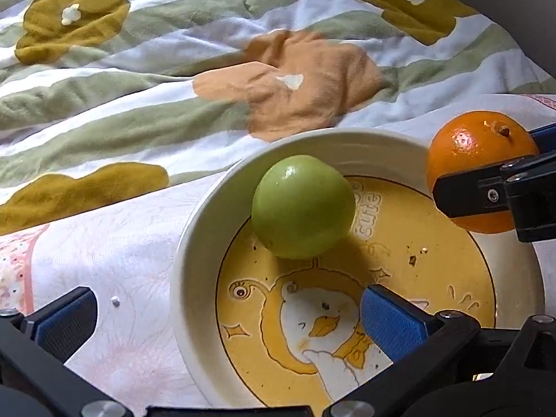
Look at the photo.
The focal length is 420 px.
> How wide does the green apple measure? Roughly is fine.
about 56 millimetres
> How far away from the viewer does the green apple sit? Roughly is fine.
about 211 millimetres
